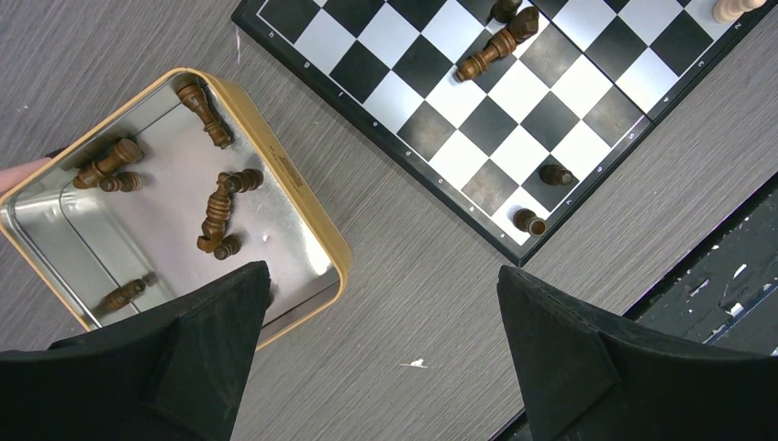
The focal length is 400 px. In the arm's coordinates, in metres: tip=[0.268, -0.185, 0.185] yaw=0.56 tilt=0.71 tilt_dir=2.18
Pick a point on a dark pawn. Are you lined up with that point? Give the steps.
Dark pawn: pixel (555, 175)
Where the gripper would land if lowered straight down: (392, 210)
Offset right in the picture ≈ 0.114 m
Offset up in the picture ≈ 0.031 m
Picture right, in the arm's axes = (cos(yaw), sin(yaw)) = (cos(0.56), sin(0.56)) = (0.847, 0.531)
Picture up, in the arm's axes = (-sin(yaw), cos(yaw)) = (-0.531, 0.847)
Move = offset right * picture right + offset up * picture up = 0.114 * (0.847, 0.531) + 0.031 * (-0.531, 0.847) = (0.080, 0.087) m
New position = tip + move = (0.268, -0.185) + (0.080, 0.087) = (0.348, -0.098) m
Distance to move = sqrt(0.080^2 + 0.087^2) = 0.118 m
Lined up (within 0.02 m)? 0.118 >= 0.02, so no
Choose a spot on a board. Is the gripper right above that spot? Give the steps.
Board: pixel (565, 103)
Where the gripper would land if lowered straight down: (392, 210)
Offset right in the picture ≈ 0.124 m
Offset up in the picture ≈ 0.081 m
Picture right, in the arm's axes = (cos(yaw), sin(yaw)) = (cos(0.56), sin(0.56)) = (0.847, 0.531)
Picture up, in the arm's axes = (-sin(yaw), cos(yaw)) = (-0.531, 0.847)
Move = offset right * picture right + offset up * picture up = 0.124 * (0.847, 0.531) + 0.081 * (-0.531, 0.847) = (0.062, 0.134) m
New position = tip + move = (0.268, -0.185) + (0.062, 0.134) = (0.330, -0.051) m
Distance to move = sqrt(0.062^2 + 0.134^2) = 0.148 m
Lined up (within 0.02 m)? 0.148 >= 0.02, so no
